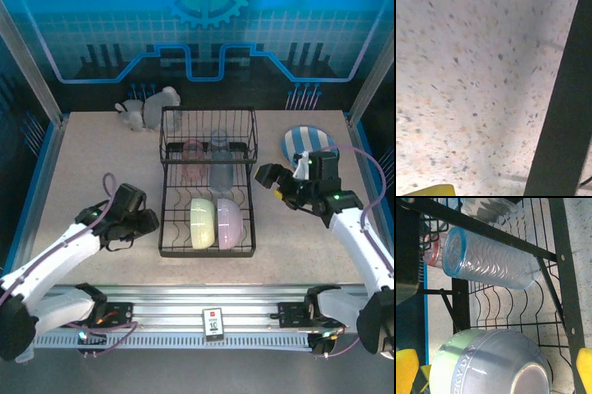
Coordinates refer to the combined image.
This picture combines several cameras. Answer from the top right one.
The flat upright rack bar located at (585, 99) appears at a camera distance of 14.0 centimeters.
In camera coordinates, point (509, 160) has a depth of 20.2 centimeters.
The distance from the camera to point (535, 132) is 20.5 centimeters.
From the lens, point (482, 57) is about 19.0 centimeters away.
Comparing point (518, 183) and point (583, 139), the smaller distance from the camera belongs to point (583, 139).
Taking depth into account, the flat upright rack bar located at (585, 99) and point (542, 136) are 4.0 centimeters apart.
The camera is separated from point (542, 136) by 17.1 centimeters.
